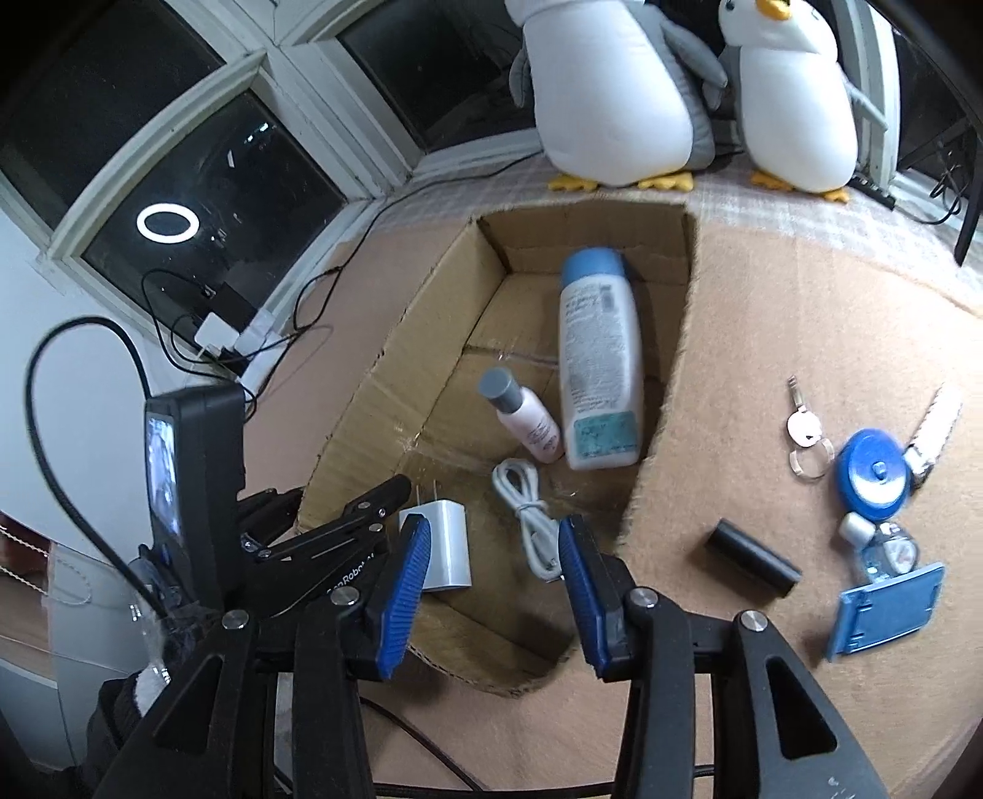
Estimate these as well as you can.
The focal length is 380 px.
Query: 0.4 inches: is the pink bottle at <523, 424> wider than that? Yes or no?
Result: Yes
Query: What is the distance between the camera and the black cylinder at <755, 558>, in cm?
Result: 13 centimetres
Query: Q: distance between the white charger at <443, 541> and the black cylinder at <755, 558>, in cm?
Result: 15 centimetres
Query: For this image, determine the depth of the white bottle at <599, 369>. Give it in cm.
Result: 19 centimetres
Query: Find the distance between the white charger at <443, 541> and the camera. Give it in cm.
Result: 19 centimetres
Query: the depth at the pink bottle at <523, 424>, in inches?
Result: 7 inches
